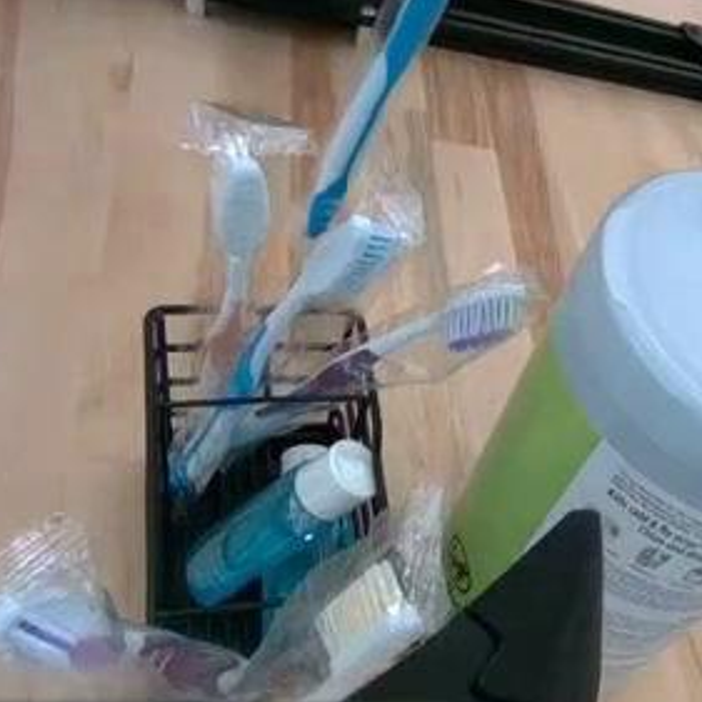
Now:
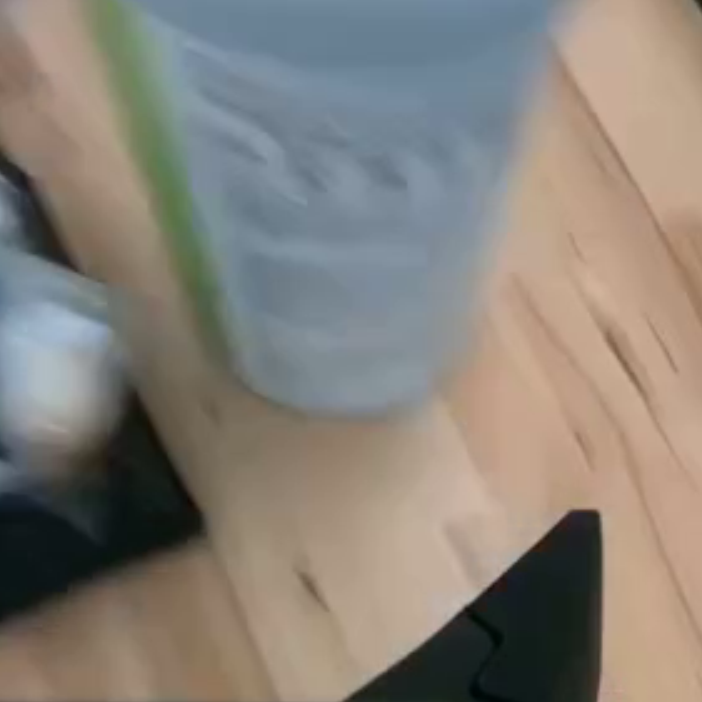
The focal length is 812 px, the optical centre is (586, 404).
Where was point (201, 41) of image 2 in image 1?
[634, 466]
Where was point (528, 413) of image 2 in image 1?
out of view
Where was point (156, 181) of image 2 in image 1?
[485, 494]
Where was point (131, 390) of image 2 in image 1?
hidden
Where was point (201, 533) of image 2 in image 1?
out of view
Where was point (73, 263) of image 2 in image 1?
hidden
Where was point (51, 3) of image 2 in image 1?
[383, 296]
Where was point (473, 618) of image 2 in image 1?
on the gripper
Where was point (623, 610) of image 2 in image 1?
out of view
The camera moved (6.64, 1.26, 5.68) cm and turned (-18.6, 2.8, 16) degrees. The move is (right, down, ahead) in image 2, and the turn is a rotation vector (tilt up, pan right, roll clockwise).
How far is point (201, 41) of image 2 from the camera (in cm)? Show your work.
In image 1: (634, 466)
Lens distortion: small
Without the rotation = (634, 466) rotated by (18.6, -2.8, -16) degrees = (573, 191)
Parallax in x = 573 - 201 = 372 px
Pixels from centre = 573 - 586 = -13 px
Depth = (focal length * move right - pixels from centre * move ahead) / parallax = (812 * 6.64 - (-13) * 5.68) / 372 = (5391.68 - (-73.84)) / 372 = 5465.52 / 372 = 14.7 cm
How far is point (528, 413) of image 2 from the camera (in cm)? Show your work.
In image 1: out of view, so can't triangulate
Depth by eye ≈ 33.4 cm
